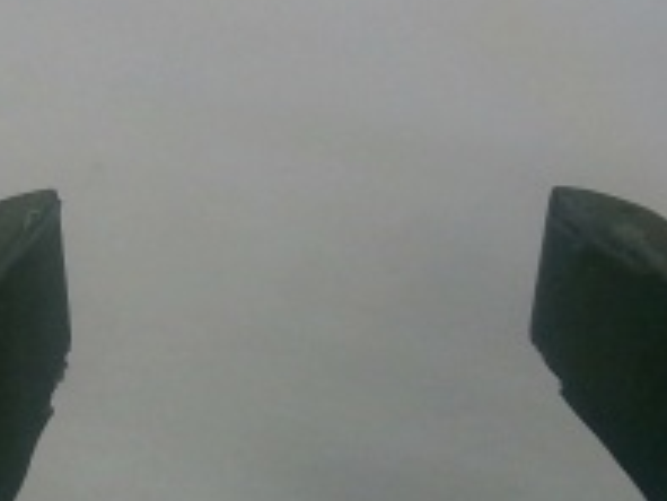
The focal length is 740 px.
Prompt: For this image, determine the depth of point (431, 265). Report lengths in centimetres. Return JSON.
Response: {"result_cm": 17.7}

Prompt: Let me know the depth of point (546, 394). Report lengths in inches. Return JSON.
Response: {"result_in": 6.3}

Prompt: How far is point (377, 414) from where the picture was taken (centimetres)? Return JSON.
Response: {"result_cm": 15.7}

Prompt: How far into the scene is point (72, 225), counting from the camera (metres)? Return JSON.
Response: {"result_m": 0.181}

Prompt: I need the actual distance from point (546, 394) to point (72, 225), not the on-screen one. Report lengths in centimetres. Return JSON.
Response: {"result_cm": 11.8}

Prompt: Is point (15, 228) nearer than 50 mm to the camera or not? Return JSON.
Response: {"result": false}

